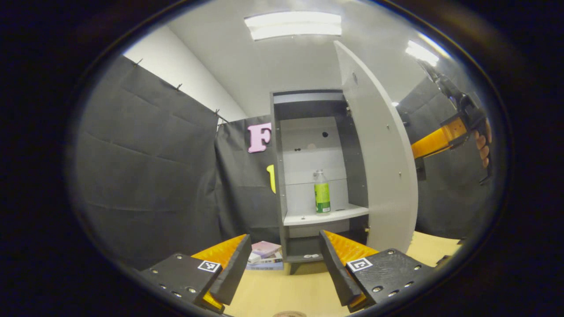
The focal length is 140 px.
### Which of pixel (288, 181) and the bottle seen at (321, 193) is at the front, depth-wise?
the bottle seen at (321, 193)

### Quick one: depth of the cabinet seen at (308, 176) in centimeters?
Depth: 79.4 cm.

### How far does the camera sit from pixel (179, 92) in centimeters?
The depth is 91.2 cm.

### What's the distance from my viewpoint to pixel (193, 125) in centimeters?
Close to 110.0 cm.

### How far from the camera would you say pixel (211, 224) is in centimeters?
I'd estimate 96.4 cm.

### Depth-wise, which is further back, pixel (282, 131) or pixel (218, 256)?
Pixel (282, 131) sits farther back.

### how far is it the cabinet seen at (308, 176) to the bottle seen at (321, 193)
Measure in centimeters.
approx 25.1 cm

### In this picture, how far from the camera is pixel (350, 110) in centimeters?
It's 56.6 cm away.

